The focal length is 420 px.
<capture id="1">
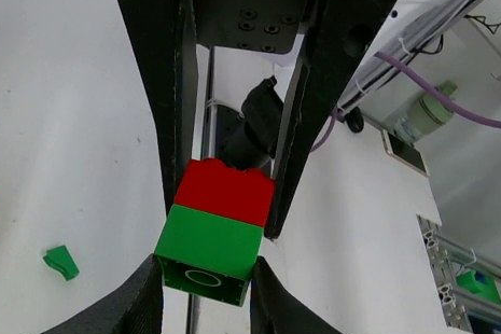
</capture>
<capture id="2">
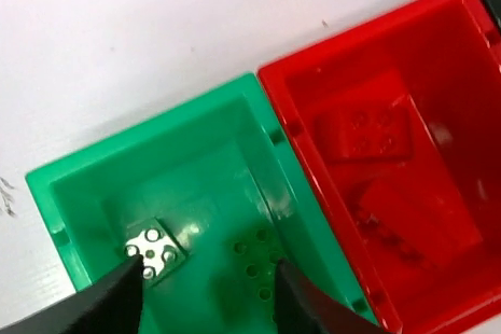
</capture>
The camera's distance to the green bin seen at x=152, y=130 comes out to 20 centimetres.
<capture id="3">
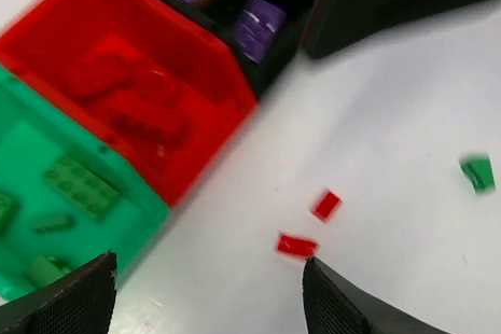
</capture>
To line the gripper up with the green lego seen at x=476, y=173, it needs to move 23 centimetres right.
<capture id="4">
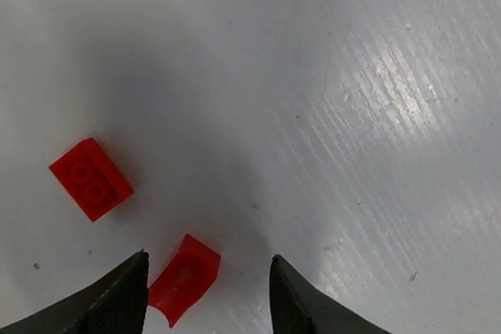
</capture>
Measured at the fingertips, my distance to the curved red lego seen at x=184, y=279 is 1 centimetre.
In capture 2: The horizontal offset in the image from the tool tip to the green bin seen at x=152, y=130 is 3 centimetres left.
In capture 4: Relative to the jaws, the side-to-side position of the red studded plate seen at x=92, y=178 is 4 centimetres left.
